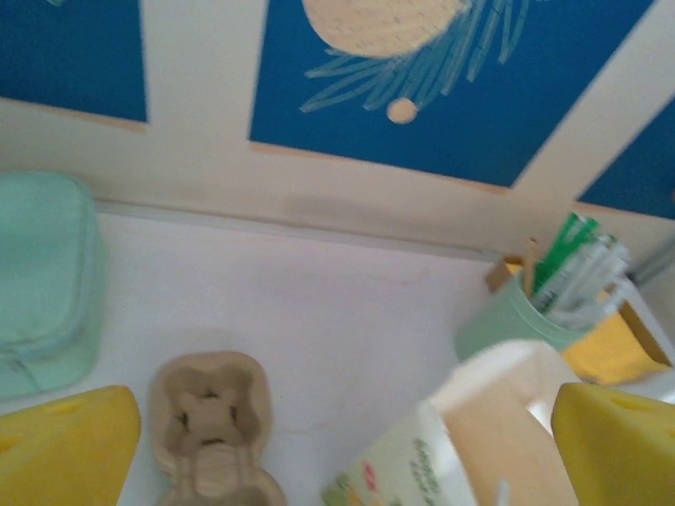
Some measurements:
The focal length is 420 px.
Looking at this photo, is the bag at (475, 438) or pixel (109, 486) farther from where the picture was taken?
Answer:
The bag at (475, 438).
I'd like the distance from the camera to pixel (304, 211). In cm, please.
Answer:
Roughly 66.2 centimetres.
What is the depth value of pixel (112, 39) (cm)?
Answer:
Roughly 44.3 centimetres.
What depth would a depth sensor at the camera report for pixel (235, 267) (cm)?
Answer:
Roughly 57.5 centimetres.
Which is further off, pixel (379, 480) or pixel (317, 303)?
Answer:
Pixel (317, 303).
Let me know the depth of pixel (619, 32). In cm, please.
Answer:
Roughly 48.2 centimetres.
